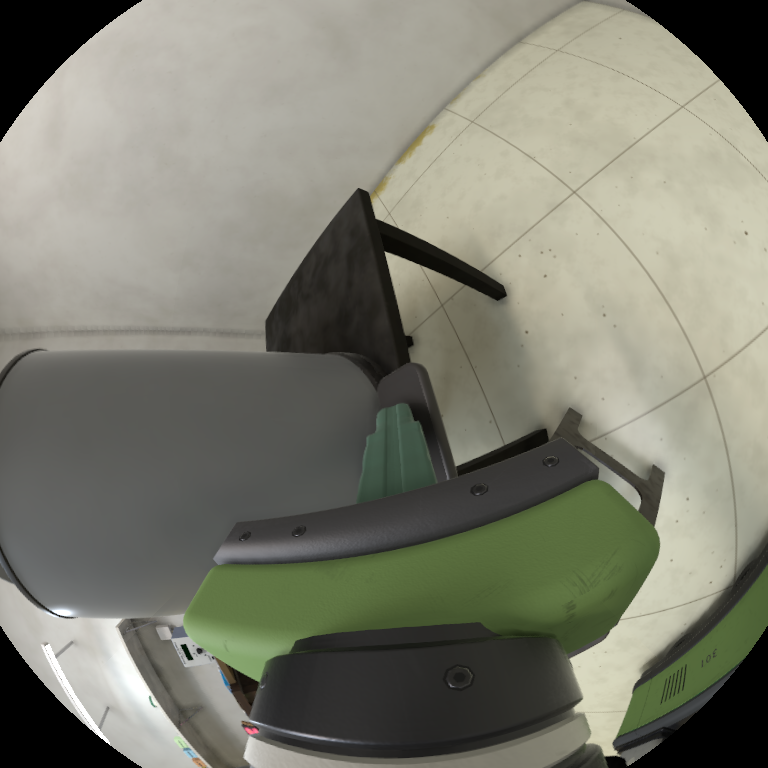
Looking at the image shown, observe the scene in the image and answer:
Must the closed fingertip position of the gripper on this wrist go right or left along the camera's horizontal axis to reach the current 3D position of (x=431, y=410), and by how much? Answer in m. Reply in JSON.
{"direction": "right", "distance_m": 0.022}

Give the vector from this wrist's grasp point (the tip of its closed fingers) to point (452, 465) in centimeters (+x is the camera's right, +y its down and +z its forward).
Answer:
(3.5, 2.7, -1.6)

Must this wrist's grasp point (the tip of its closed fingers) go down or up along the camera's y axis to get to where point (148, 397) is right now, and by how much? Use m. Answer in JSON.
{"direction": "up", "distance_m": 0.017}

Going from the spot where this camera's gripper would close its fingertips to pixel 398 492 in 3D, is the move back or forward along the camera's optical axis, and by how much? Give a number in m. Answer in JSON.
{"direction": "back", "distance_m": 0.093}

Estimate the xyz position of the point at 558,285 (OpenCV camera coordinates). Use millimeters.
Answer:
(391, -221, 499)

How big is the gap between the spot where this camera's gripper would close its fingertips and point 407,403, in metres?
0.016

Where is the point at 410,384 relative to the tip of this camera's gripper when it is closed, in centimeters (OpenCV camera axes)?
(0.9, -2.5, 0.6)

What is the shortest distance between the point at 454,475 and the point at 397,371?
0.084 m

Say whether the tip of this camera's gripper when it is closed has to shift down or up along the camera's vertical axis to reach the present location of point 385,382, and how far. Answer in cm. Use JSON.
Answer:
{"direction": "up", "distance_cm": 2.7}

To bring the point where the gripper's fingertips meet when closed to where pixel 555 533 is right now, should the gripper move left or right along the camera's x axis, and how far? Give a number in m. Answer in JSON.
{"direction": "right", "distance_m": 0.024}

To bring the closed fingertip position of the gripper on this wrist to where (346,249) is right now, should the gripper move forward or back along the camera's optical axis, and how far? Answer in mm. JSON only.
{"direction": "forward", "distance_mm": 141}

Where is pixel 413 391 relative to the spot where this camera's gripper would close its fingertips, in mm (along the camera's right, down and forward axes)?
(11, -20, 4)

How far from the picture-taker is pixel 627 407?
39.1cm

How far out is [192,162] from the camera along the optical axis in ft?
1.911

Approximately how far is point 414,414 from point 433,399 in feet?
0.057

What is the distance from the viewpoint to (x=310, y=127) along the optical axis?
2.138ft

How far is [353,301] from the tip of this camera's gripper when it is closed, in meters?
0.182

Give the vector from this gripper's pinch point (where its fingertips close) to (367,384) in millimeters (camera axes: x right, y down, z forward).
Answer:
(-23, -25, 53)

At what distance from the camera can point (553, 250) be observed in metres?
0.496

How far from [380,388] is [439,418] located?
5.7 cm
